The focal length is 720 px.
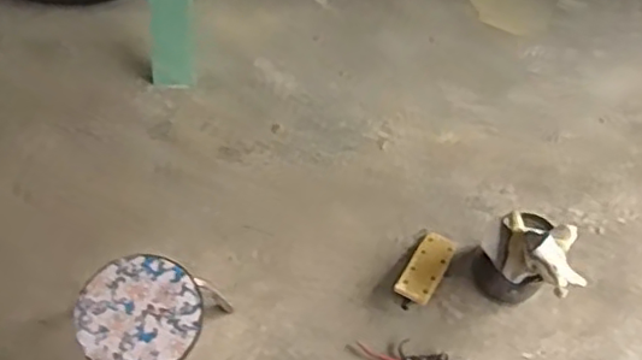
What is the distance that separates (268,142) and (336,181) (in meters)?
0.196

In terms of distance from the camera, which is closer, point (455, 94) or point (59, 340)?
point (59, 340)

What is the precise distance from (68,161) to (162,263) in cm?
49.8

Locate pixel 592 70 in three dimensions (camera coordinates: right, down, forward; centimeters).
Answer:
(66.7, -26.9, 180.4)

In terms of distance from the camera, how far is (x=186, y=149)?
171.5 cm

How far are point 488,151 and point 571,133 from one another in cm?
20.3

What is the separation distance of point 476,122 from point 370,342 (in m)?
0.590

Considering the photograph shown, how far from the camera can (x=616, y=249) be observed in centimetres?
157.7

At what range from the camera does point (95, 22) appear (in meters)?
1.863

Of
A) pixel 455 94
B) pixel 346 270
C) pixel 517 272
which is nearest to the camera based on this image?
pixel 517 272

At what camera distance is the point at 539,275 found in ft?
4.483

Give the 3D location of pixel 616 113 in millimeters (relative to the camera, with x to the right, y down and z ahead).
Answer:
(703, -157, 1742)

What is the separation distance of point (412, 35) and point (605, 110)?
502 millimetres

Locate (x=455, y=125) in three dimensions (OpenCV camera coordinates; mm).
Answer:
(317, -126, 1707)

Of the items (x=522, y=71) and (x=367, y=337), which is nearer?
(x=367, y=337)

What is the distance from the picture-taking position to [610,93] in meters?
1.775

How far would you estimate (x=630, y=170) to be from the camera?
5.473ft

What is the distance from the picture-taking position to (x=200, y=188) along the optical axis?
5.465ft

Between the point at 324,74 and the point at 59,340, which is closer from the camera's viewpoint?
the point at 59,340

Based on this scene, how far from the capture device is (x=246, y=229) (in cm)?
162.0

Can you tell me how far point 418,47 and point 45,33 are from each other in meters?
0.968

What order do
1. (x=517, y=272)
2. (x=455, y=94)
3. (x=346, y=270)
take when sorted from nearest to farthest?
(x=517, y=272) < (x=346, y=270) < (x=455, y=94)

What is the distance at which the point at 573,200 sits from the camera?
5.401 ft
